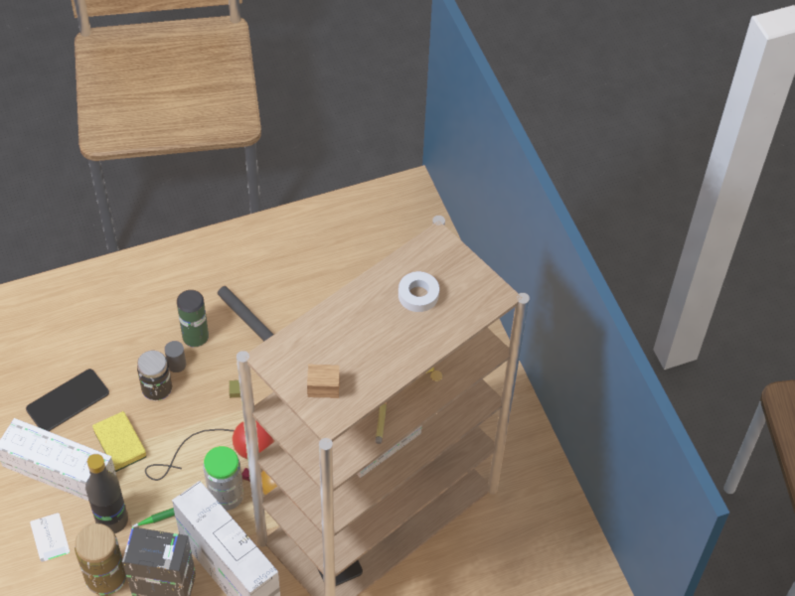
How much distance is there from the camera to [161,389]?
121.32 inches

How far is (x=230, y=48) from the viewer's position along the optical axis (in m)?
4.06

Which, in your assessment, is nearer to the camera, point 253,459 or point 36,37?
point 253,459

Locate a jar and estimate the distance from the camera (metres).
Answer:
[154,375], 3.037 metres

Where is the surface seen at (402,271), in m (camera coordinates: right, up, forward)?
(0.009, 0.041, 2.508)

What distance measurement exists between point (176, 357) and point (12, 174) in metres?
1.51

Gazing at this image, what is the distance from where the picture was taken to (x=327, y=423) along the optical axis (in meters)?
2.35

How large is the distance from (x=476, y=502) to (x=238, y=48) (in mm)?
1561

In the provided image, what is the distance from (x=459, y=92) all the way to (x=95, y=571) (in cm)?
110.9

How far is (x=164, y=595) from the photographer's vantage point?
9.330 feet

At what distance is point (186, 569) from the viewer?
281.0 centimetres

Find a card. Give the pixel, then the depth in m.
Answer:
(50, 537), 2.949 m

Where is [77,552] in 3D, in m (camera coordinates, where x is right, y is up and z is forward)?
(-0.556, -0.442, 2.789)

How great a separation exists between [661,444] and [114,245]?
203.6 cm

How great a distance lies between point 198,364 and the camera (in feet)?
10.38

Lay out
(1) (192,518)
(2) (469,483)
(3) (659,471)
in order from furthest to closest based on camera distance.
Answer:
(2) (469,483), (1) (192,518), (3) (659,471)

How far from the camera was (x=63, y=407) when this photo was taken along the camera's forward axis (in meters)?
3.09

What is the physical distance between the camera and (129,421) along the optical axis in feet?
10.04

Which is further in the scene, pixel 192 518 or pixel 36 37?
pixel 36 37
